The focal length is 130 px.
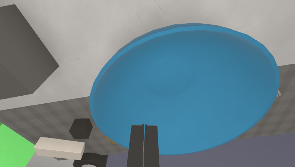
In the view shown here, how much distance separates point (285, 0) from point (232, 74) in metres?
0.10

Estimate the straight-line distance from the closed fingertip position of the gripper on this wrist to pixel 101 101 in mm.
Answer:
70

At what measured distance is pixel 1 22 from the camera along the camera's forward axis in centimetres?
13.0

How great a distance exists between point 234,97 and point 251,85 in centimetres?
3.2

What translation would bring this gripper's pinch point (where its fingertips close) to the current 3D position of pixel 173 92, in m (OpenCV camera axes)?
(0.047, -0.028, 0.107)

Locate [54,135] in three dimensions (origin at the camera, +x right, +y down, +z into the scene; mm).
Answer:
(-217, 121, 310)

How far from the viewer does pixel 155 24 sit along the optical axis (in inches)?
6.35

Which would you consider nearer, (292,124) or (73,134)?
(73,134)

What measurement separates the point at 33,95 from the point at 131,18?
0.22 metres

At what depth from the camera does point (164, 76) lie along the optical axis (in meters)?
0.20

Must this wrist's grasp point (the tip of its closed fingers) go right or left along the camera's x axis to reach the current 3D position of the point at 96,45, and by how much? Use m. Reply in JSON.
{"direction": "left", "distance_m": 0.064}

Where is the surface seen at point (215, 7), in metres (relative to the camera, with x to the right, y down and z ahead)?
(0.077, -0.087, 0.151)

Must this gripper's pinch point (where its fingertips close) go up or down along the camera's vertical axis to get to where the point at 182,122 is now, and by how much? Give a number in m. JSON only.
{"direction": "down", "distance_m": 0.026}

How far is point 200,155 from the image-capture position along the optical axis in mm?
575

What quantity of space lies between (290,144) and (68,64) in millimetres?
821

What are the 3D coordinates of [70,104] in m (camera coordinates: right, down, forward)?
(-0.144, 0.039, 0.248)

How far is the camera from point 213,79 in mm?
196

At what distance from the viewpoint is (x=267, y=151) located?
0.54m

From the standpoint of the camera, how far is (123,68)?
16.9 cm

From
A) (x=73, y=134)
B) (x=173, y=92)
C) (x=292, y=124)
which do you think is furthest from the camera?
(x=292, y=124)

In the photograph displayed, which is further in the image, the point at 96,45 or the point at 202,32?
the point at 96,45

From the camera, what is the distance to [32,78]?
0.15 metres

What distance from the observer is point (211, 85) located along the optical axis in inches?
8.01

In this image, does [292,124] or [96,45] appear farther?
[292,124]

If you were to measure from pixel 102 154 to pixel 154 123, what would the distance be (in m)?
0.24

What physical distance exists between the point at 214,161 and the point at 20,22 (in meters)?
0.70

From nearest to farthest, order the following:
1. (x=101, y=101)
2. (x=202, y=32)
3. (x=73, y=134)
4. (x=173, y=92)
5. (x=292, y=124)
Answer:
(x=202, y=32), (x=101, y=101), (x=173, y=92), (x=73, y=134), (x=292, y=124)
